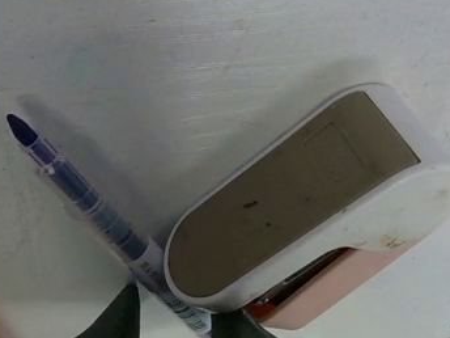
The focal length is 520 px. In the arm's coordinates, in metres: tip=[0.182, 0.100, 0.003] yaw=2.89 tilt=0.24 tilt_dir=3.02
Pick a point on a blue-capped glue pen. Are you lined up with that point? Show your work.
Blue-capped glue pen: at (141, 256)
Going straight down, the gripper lands at: (175, 283)
Offset right in the picture ≈ -0.010 m
Offset up in the picture ≈ 0.027 m
Picture right, in the arm's axes = (cos(yaw), sin(yaw)) = (cos(2.89), sin(2.89)) = (-0.969, 0.249)
Picture up, in the arm's axes = (-sin(yaw), cos(yaw)) = (-0.249, -0.969)
Move = offset right × picture right + offset up × picture up = -0.010 × (-0.969, 0.249) + 0.027 × (-0.249, -0.969) = (0.003, -0.029) m
Target = tip + move = (0.182, 0.100) + (0.003, -0.029) = (0.185, 0.071) m
Distance to move = √(0.003² + (-0.029)²) = 0.029 m
Lined up (within 0.02 m)? 0.029 ≥ 0.02, so no
